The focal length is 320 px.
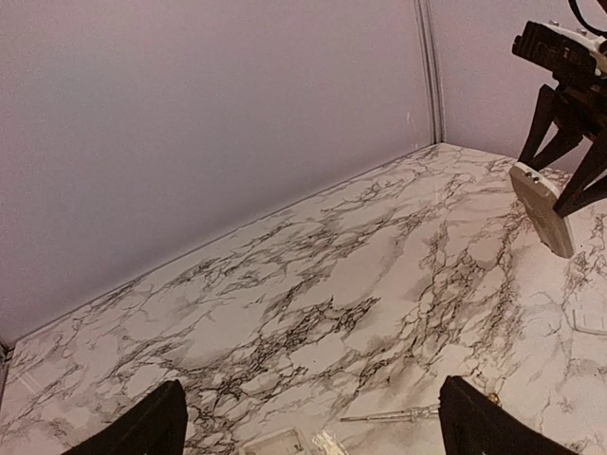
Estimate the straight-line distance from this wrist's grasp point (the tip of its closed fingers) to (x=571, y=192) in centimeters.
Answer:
21.7

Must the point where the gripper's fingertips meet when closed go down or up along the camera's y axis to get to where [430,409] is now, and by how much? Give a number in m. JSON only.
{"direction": "down", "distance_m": 0.094}

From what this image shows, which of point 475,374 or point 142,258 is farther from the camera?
point 142,258

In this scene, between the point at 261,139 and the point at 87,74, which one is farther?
the point at 261,139

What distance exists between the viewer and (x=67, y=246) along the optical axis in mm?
460

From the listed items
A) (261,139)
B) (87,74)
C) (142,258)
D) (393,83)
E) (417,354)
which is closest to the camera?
(417,354)

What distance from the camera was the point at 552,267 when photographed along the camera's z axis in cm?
32.8

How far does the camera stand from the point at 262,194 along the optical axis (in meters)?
0.64

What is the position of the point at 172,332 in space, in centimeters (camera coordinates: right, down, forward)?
(-17.8, 12.7, 37.8)

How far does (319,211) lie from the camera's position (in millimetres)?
590

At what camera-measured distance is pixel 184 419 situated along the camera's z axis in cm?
9.2

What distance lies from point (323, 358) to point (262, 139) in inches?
17.38

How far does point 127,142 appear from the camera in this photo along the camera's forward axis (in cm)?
47.2

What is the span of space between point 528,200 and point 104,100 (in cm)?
59.1

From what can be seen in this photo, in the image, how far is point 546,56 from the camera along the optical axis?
0.400 feet

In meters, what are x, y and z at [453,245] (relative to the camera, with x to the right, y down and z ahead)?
(0.202, 0.015, 0.419)

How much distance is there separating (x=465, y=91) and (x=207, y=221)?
718 millimetres

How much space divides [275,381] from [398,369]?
0.12 m

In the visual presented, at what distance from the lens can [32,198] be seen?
40.4cm

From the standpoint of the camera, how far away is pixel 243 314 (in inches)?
15.22

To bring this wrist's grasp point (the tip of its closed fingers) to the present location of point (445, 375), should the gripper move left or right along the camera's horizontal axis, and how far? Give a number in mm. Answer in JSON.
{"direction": "right", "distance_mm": 122}

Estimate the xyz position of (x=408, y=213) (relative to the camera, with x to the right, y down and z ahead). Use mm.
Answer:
(166, -35, 520)

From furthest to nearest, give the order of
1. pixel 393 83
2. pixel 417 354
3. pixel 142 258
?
1. pixel 393 83
2. pixel 142 258
3. pixel 417 354

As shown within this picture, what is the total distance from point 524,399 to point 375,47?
2.445 ft

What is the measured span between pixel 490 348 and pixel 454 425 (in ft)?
0.76

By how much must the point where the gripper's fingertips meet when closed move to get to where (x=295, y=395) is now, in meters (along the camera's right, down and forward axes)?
(-0.014, 0.096, 0.179)

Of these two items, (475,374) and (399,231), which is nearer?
(475,374)
